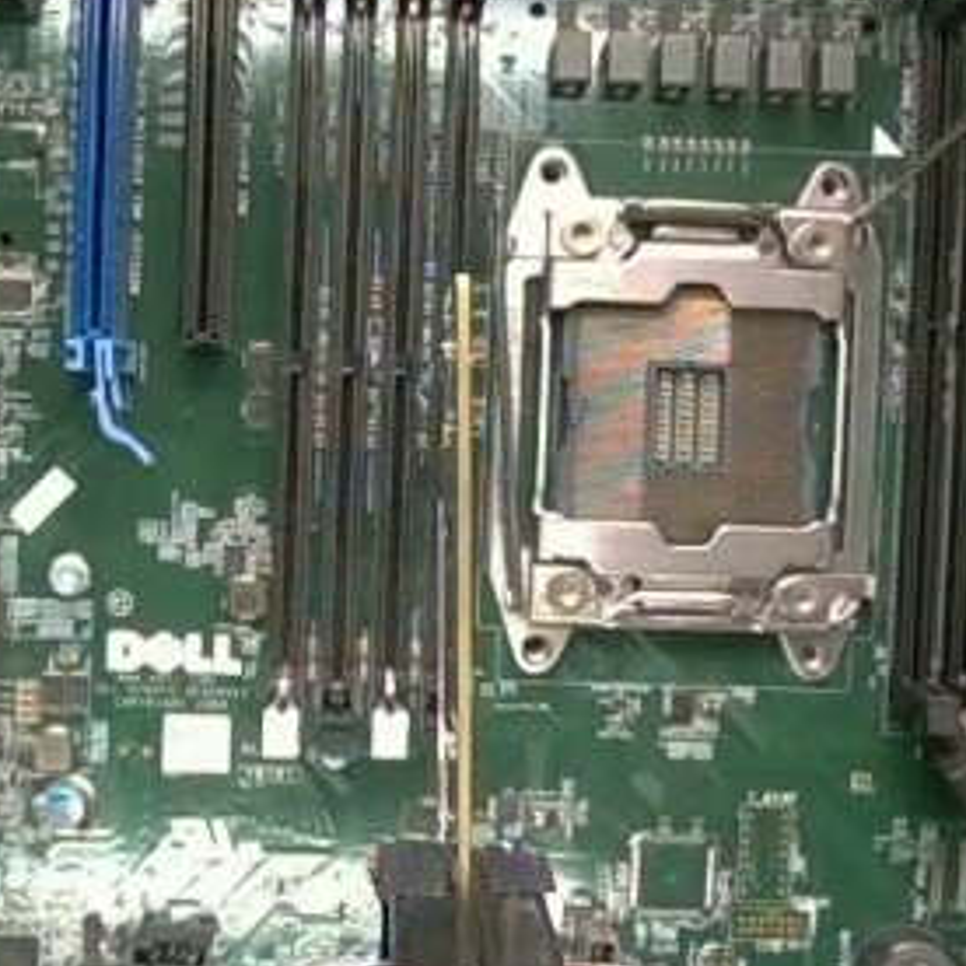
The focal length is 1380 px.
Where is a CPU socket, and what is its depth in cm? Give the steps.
Location: (687, 344)
Edges: (680, 629), (693, 205)
Size in pixels = √((693 − 680)² + (629 − 205)²) = 424 px
Real size ≈ 8.3 cm
Distance from the camera = focal length × real size ÷ size in pixels = 1380 × 8.3 ÷ 424 = 27.0 cm
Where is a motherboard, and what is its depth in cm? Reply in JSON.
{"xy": [376, 379], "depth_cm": 27.0}
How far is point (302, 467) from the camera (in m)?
0.271
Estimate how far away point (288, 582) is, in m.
0.271
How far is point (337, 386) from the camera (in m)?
0.270
